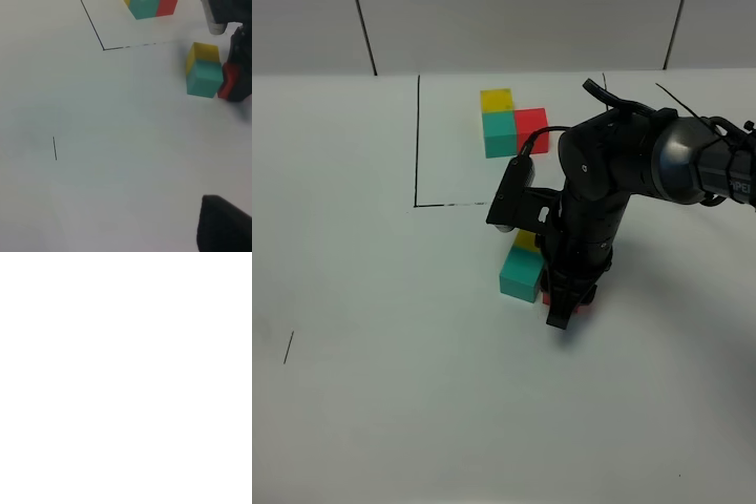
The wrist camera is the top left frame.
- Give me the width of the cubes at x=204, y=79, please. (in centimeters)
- It measures about 5.6 centimeters.
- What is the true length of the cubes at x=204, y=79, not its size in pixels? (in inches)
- Approximately 3.3 inches.
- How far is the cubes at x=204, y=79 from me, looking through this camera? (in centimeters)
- 46.4 centimeters or so.
